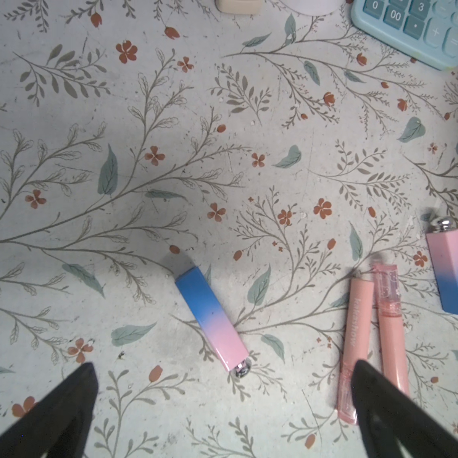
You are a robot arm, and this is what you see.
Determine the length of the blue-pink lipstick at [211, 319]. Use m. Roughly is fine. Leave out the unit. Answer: 0.08
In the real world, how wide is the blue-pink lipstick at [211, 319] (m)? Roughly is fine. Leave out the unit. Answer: 0.02
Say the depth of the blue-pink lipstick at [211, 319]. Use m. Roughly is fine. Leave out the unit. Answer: 0.17
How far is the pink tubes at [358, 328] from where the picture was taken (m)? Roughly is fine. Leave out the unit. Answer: 0.20
